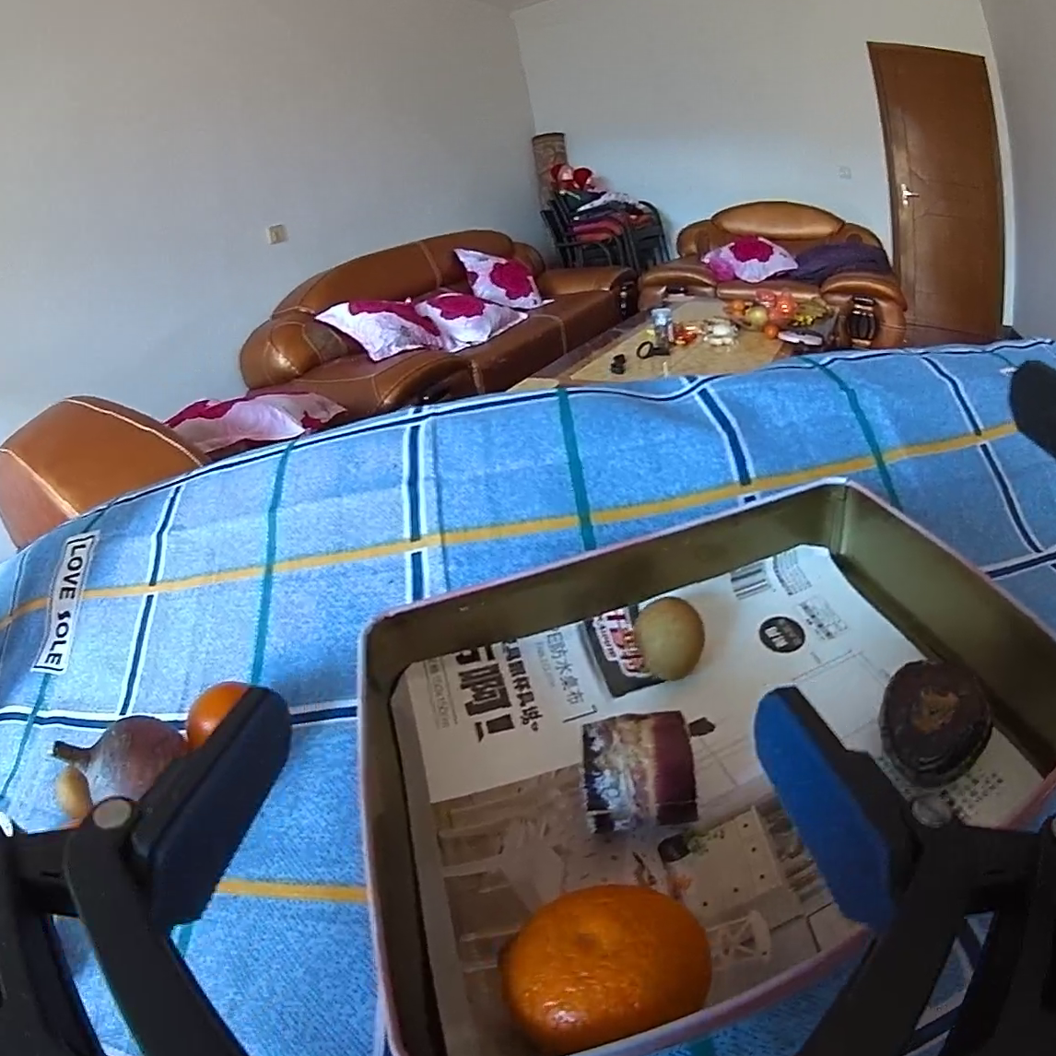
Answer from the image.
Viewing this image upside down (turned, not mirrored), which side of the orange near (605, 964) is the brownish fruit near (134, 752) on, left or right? right
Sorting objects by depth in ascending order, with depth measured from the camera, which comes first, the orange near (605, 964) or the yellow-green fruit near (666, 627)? the orange
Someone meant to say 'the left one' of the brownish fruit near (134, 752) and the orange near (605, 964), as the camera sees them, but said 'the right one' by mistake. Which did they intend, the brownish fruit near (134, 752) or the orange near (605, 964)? the brownish fruit
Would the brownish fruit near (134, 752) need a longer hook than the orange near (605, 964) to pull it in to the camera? yes
